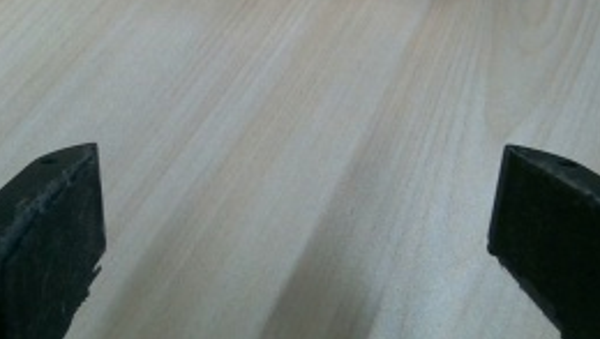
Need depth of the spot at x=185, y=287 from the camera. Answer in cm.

12.1 centimetres

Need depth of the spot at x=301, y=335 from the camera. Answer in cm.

12.3 centimetres

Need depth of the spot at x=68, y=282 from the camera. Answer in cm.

7.9 centimetres

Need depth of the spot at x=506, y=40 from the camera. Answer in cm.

17.6 centimetres

